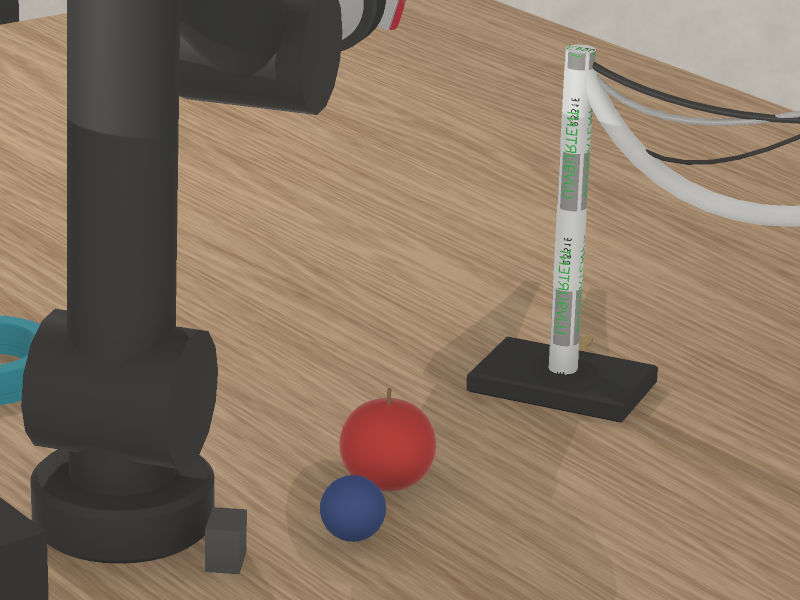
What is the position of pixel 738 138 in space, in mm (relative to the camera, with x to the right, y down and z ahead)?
(296, -141, 2285)

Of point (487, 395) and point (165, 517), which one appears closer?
point (165, 517)

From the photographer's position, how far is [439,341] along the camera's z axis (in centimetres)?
185.7

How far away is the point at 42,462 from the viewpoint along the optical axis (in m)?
1.583

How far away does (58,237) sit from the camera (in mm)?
2024

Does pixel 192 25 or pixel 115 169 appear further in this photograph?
pixel 192 25

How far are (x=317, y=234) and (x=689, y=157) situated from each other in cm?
37.3

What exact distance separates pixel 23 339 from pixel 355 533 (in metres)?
0.358

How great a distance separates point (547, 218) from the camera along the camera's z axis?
82.30 inches

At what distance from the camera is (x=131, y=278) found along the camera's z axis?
1498 millimetres

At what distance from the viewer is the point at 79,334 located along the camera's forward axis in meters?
1.517

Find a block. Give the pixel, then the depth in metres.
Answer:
(225,540), 1.525 metres

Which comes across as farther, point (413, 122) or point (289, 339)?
point (413, 122)

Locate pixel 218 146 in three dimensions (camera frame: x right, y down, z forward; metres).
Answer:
(-0.155, -0.131, 2.230)

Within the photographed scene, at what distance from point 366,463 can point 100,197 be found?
0.253 metres

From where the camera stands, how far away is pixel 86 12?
1451mm

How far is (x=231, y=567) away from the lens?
60.28 inches

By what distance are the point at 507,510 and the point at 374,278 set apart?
0.385 m
